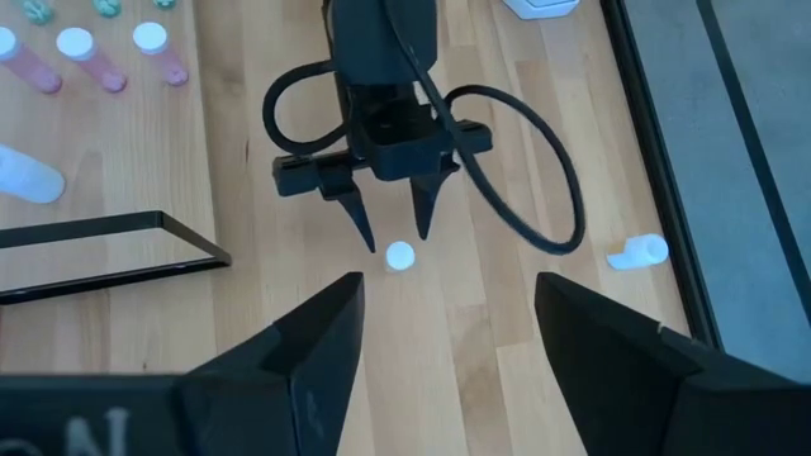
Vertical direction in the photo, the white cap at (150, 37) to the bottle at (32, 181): down.
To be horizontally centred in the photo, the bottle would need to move right.
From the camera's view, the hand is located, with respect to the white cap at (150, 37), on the right.
